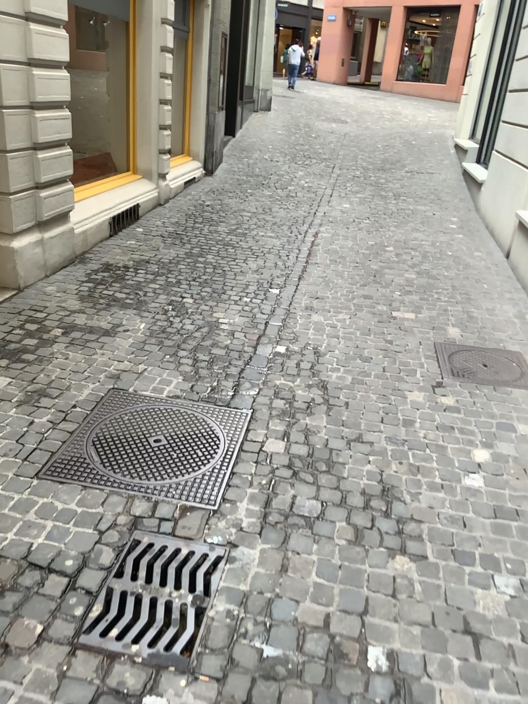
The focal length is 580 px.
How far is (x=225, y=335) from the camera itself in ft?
13.1

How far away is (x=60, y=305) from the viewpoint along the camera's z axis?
4.21 m

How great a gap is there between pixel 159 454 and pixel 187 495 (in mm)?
325

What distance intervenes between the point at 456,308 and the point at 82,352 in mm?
2932

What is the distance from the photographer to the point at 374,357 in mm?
3838

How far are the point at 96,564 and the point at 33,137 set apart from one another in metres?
3.33

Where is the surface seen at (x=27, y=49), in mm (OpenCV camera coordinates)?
(-1654, -2070, 4102)

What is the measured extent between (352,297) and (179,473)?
262cm

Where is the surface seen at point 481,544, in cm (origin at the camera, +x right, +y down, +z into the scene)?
(87, 80, 234)

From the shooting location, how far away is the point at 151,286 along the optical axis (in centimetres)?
466

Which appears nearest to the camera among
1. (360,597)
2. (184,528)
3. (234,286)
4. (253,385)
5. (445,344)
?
(360,597)

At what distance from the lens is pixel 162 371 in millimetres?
3484

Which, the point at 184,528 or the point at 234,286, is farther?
the point at 234,286

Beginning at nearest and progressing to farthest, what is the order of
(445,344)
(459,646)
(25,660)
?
(25,660) → (459,646) → (445,344)

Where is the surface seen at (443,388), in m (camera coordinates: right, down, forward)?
(1.08, 0.26, 3.52)

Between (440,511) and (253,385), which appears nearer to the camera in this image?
(440,511)

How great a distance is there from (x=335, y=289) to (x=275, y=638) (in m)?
3.43

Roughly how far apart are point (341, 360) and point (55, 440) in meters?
1.84

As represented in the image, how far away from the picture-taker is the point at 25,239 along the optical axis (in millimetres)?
4355

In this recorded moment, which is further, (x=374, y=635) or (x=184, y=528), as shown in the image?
(x=184, y=528)

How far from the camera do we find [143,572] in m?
2.12

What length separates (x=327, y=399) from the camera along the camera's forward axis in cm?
333

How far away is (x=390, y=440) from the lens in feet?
9.80
